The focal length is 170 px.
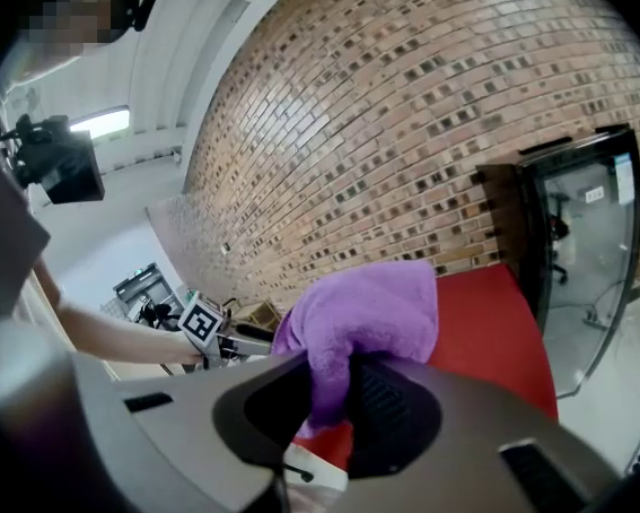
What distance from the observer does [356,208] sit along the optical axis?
843 mm

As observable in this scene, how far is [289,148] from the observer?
874mm

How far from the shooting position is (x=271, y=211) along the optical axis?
1.191m

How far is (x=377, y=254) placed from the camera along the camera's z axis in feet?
2.947

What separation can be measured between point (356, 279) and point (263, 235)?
1.367 meters

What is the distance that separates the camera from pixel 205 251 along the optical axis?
92.99 inches

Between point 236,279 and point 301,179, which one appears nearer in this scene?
point 301,179

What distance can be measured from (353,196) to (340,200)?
0.083 m

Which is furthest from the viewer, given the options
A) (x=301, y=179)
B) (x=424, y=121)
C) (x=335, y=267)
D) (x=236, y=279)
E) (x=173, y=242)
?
(x=173, y=242)

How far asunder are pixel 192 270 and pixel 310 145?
13.967ft

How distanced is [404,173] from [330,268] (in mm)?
726

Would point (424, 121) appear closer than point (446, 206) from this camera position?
Yes

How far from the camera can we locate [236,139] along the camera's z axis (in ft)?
3.437

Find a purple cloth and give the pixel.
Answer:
[367, 312]

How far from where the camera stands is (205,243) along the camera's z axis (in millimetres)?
2206

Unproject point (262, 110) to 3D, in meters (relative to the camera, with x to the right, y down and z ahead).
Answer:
(-0.360, -0.889, 0.832)

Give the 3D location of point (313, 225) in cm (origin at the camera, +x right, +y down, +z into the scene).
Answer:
(-4.3, -19.2, 104.4)

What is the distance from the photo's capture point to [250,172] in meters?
1.123
